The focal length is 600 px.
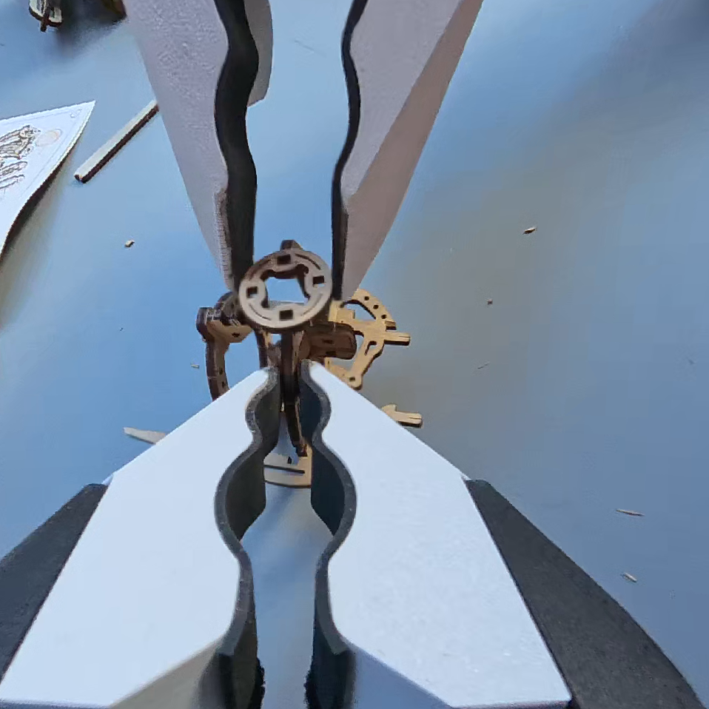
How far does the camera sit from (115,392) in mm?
212

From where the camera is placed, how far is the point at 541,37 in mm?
265

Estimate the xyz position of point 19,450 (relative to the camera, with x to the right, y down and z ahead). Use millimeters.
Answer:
(-125, 37, 206)

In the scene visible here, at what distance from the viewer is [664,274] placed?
192 mm

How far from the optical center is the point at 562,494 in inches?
6.32

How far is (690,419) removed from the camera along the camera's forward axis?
166 mm

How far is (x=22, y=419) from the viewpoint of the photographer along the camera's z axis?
0.700ft

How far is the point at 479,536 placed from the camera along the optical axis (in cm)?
8.5

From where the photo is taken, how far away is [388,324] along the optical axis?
0.556 ft

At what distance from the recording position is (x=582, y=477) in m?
0.162
